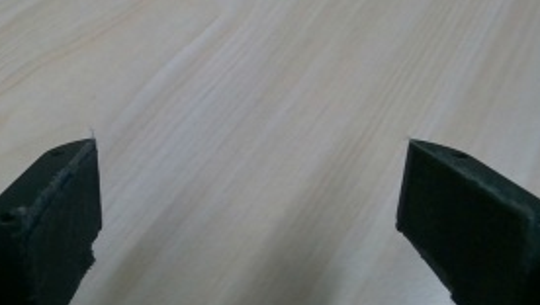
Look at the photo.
Which is closest to the camera between the surface at column 173, row 206 and the surface at column 450, row 135? Reply in plain English.
Answer:
Out of the surface at column 173, row 206 and the surface at column 450, row 135, closest to the camera is the surface at column 173, row 206.
Quick one: the surface at column 378, row 0 or the surface at column 55, row 171, which is farther out from the camera? Reply in plain English.
Answer:
Of the two, the surface at column 55, row 171 and the surface at column 378, row 0, the farther is the surface at column 378, row 0.
Depth estimate for the surface at column 405, row 20, please. Reply in plain English.
Answer:
The z-distance from the camera to the surface at column 405, row 20 is 178 millimetres.
The surface at column 378, row 0 from the surface at column 55, row 171, distance? Reply in plain English.
Answer:
distance from the surface at column 378, row 0 to the surface at column 55, row 171 is roughly 152 millimetres
Please report the distance between the lens and the surface at column 190, row 153. Reply in plain English.
Answer:
The depth of the surface at column 190, row 153 is 134 millimetres.
Guess how far the surface at column 177, row 69 is from the lens. Reply in plain English.
Answer:
The distance between the lens and the surface at column 177, row 69 is 149 millimetres.
What's the length of the vector from the surface at column 177, row 69 to the surface at column 173, row 206? Reply in plain English.
Answer:
A string stretched from the surface at column 177, row 69 to the surface at column 173, row 206 would measure 52 millimetres.
